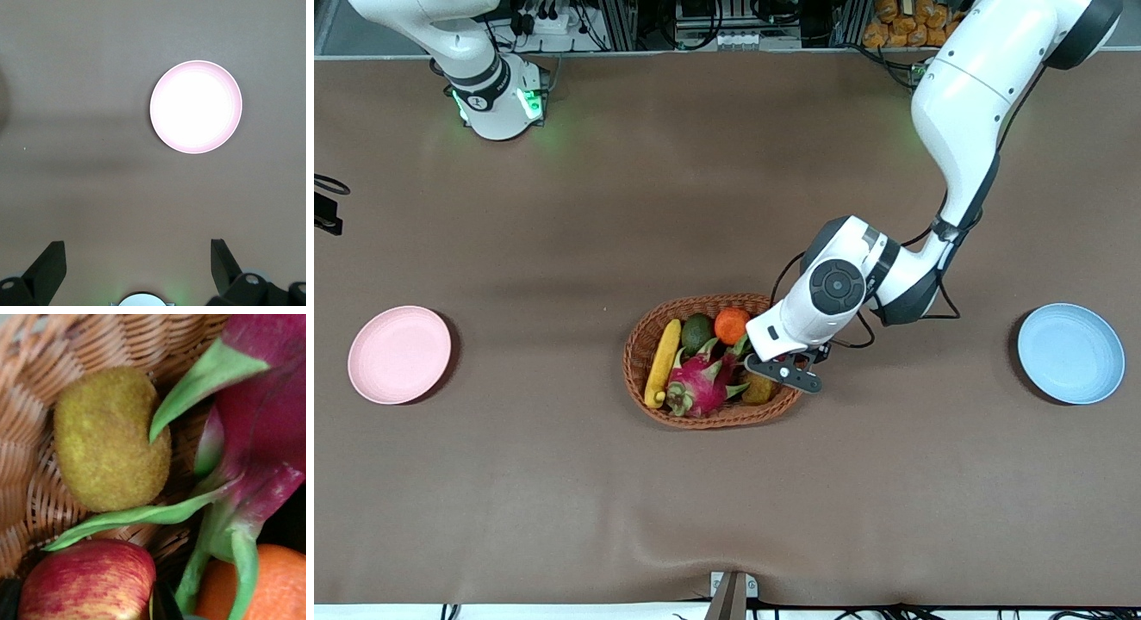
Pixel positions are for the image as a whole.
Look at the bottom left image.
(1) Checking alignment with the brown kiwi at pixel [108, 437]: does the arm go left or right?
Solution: The answer is right.
